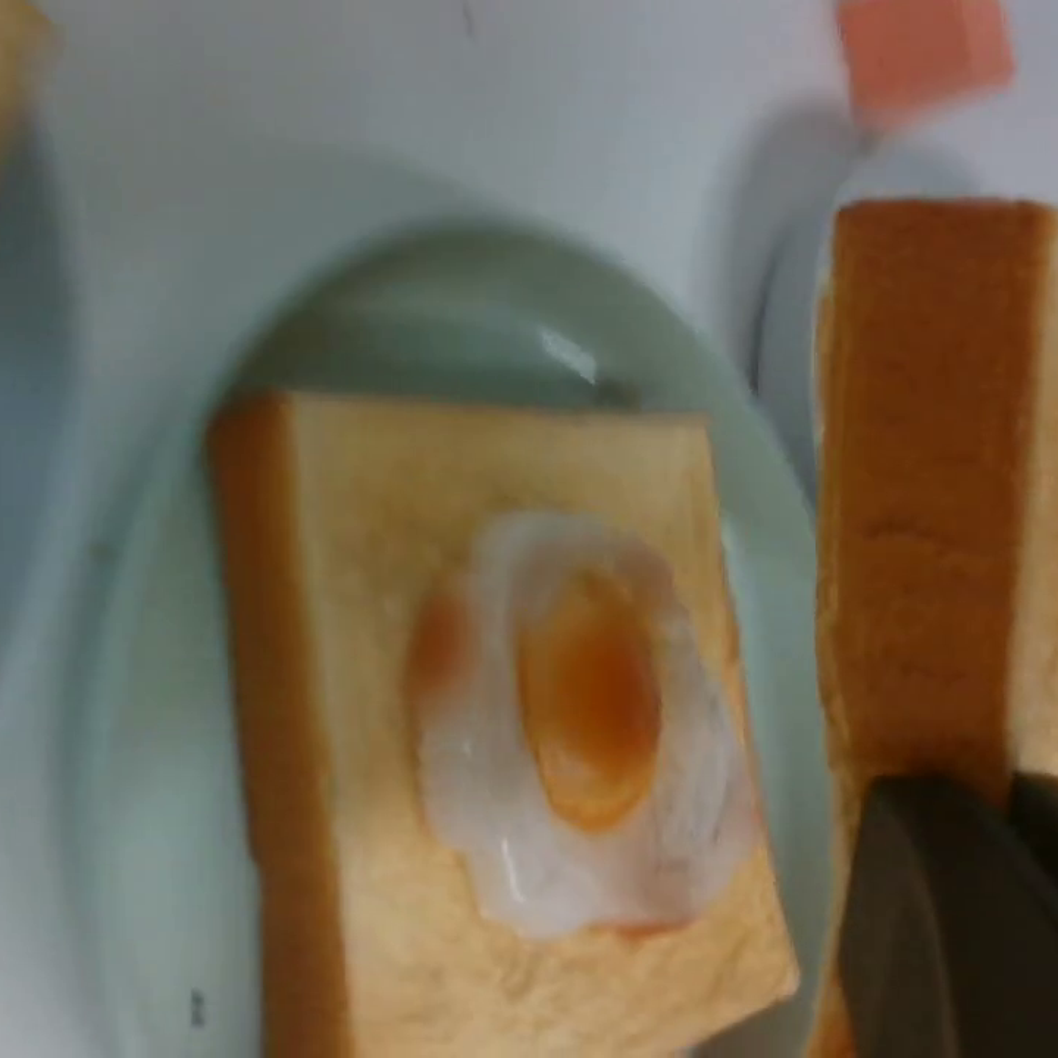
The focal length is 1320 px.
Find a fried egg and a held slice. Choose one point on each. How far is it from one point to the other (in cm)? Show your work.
Fried egg: at (587, 707), depth ≈ 21.3 cm
Held slice: at (1057, 484), depth ≈ 10.9 cm
Gap across the image ≈ 4.1 cm
Depth gap = 21.3 - 10.9 = 10.4 cm
Straight-line distance = √(gap across the image² + depth gap²) = √(4.1² + 10.4²) = 11.2 cm
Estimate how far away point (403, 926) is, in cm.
18.1
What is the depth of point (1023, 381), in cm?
10.4
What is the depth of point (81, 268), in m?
0.18
